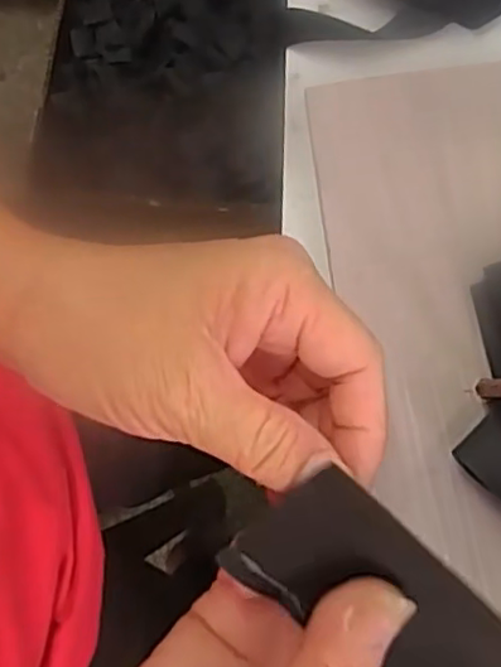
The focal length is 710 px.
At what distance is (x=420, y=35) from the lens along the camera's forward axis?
0.350m

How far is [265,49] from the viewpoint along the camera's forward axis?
30.58 inches

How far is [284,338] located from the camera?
0.203m

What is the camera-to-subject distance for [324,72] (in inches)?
13.97

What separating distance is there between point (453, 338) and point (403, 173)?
8.1 cm

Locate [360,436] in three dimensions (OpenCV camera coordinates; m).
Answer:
(0.031, 0.027, 0.204)

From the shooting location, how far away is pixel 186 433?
193mm

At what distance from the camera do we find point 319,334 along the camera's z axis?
20.0 cm

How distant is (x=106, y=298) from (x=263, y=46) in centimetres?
66.8

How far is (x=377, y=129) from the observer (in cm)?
33.1

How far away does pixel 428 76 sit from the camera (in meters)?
0.332

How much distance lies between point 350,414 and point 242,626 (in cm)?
8.6

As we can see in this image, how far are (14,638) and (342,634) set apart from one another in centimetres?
16.9

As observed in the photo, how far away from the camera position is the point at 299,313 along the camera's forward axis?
0.647ft

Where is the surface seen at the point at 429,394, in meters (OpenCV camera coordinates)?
(0.081, 0.025, 0.322)

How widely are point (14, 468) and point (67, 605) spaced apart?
2.96 inches

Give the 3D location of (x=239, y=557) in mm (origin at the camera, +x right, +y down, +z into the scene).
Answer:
(-2, 60, 219)
